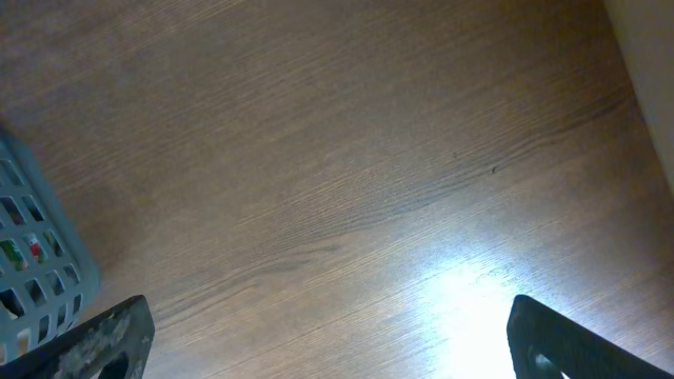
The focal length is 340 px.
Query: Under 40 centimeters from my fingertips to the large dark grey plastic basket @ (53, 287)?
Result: yep
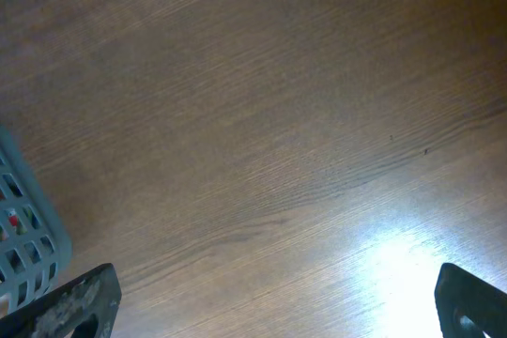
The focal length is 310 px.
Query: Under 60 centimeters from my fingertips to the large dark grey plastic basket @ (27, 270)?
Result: yep
